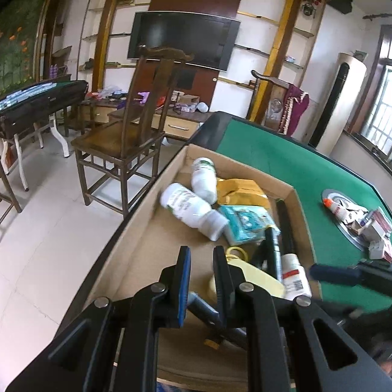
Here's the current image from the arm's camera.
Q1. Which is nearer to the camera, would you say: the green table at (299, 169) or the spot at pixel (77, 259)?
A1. The green table at (299, 169).

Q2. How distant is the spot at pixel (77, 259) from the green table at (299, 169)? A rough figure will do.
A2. 1.13 m.

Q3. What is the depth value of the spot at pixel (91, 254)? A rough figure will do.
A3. 0.91 m.

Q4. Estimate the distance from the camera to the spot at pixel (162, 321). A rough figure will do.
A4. 0.06 m.

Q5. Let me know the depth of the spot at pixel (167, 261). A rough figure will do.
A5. 0.19 m.

